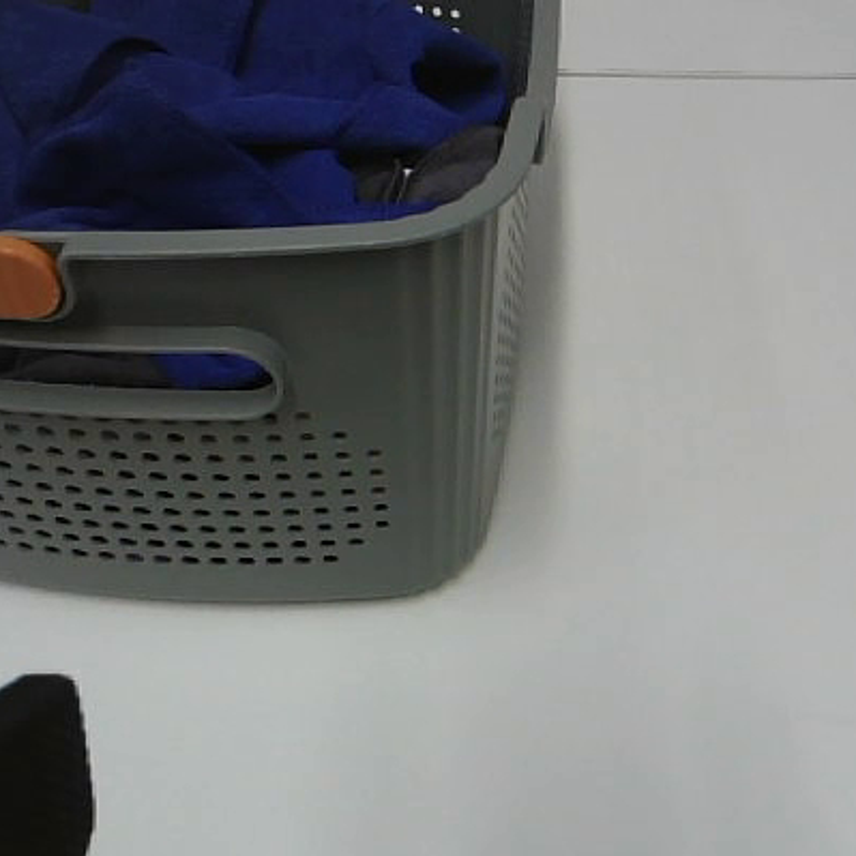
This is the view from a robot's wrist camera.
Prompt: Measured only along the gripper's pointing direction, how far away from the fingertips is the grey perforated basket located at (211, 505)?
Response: Roughly 0.235 m

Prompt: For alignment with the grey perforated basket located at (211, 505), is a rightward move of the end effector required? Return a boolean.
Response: False

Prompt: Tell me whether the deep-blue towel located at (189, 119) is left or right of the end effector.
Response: Left

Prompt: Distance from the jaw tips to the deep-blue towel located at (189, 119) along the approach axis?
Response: Roughly 0.324 m

